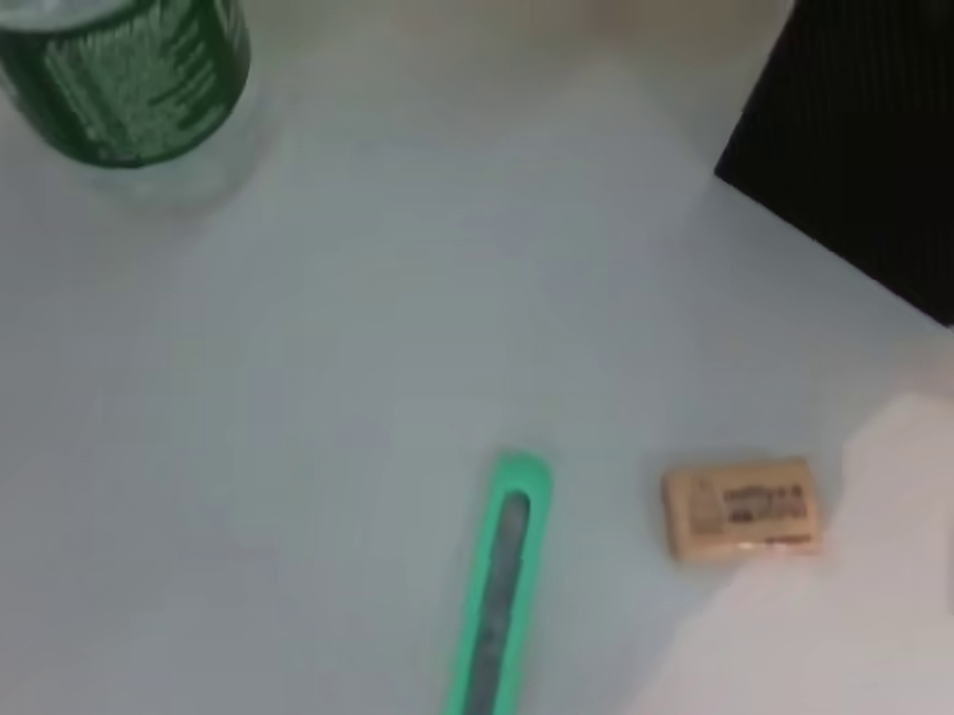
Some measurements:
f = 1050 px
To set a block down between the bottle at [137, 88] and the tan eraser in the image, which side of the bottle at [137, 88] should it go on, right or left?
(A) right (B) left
(A) right
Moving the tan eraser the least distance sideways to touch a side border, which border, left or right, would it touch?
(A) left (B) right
(B) right
